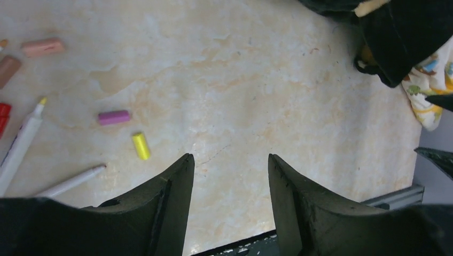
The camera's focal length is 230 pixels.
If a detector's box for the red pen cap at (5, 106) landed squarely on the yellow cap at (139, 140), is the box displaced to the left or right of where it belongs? Right
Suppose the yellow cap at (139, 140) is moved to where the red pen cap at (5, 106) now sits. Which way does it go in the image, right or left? Left
